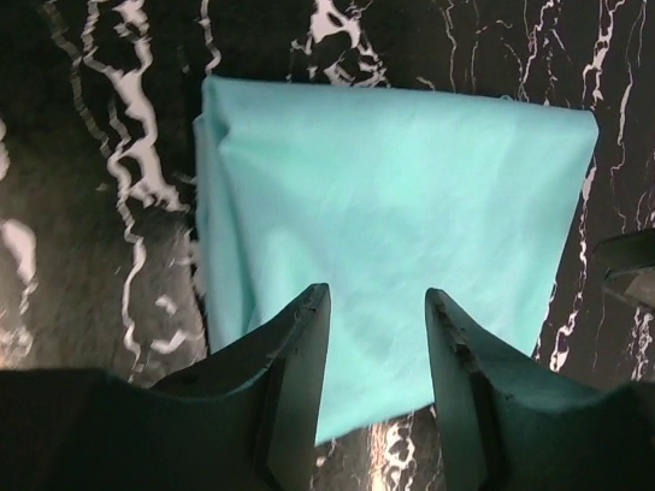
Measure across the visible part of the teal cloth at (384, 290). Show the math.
Actual size ~ 18.7 cm
Edge pixels: (376, 420), (398, 90)
Size in pixels = sqrt((398 - 376)**2 + (420 - 90)**2) = 331 px
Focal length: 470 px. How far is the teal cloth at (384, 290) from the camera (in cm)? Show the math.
Distance = focal length * actual size / size in pixels = 470 * 18.7 / 331 = 26.6 cm
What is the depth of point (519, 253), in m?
0.320
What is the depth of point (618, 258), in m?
0.307
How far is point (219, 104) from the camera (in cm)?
19.5
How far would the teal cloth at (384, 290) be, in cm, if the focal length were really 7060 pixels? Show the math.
Distance = focal length * actual size / size in pixels = 7060 * 18.7 / 331 = 398.9 cm
